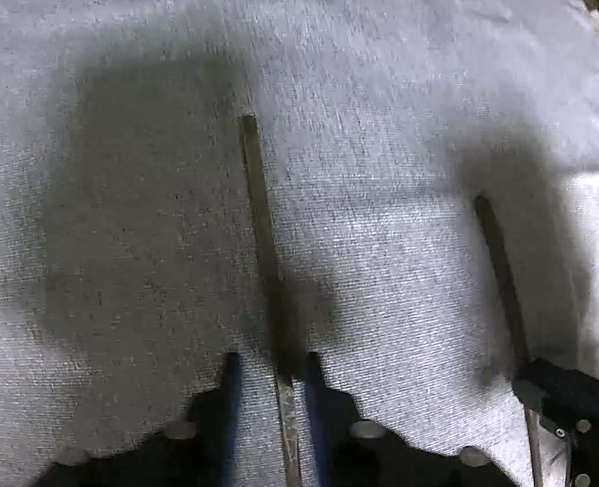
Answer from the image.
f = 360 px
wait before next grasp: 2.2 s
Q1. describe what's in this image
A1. Two thin dark sticks lie on a wrinkled grey cloth, with black gripper fingers at the bottom and another black mechanical part at the lower right.

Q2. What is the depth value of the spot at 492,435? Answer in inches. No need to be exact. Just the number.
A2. 5

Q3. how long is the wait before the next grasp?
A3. The wait is 2.2 s.

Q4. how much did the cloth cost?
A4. can't tell from a photo

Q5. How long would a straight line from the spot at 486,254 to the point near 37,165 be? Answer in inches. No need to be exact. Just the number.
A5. 8

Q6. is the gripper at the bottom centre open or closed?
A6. It's open, with a gap between the two fingers.

